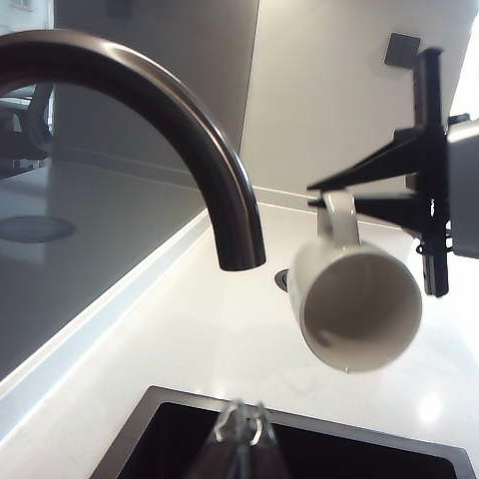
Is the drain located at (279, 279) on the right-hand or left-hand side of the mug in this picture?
Left.
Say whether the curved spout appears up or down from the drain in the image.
Up.
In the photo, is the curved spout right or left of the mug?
Left.
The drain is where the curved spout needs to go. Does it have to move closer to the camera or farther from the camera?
Farther.
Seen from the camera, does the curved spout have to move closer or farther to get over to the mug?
Farther.
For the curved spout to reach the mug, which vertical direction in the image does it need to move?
Down.
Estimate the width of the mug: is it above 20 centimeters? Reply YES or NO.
NO.
